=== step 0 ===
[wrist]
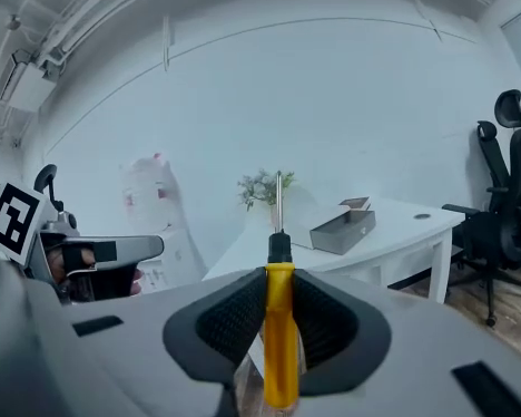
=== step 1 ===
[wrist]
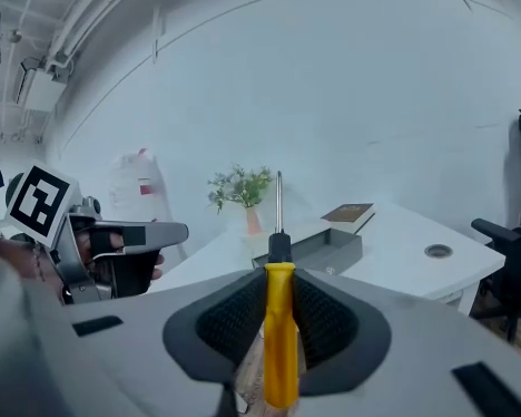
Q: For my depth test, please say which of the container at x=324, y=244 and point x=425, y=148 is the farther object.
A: Point x=425, y=148.
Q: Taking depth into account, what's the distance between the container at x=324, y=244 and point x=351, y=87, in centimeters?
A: 76.8 cm.
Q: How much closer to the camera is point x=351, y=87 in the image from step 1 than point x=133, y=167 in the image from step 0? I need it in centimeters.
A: 27.6 cm.
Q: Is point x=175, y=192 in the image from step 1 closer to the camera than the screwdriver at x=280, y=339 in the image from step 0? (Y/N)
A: N.
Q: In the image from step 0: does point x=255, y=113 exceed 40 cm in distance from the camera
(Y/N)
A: Y.
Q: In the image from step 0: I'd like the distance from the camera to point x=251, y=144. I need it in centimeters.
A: 102.4 cm.
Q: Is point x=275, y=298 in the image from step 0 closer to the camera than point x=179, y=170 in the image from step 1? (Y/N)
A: Y.
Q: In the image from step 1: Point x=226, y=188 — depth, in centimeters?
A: 71.3 cm.
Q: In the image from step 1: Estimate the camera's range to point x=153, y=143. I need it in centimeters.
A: 106.3 cm.
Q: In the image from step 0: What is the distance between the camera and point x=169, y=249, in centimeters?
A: 97.6 cm.
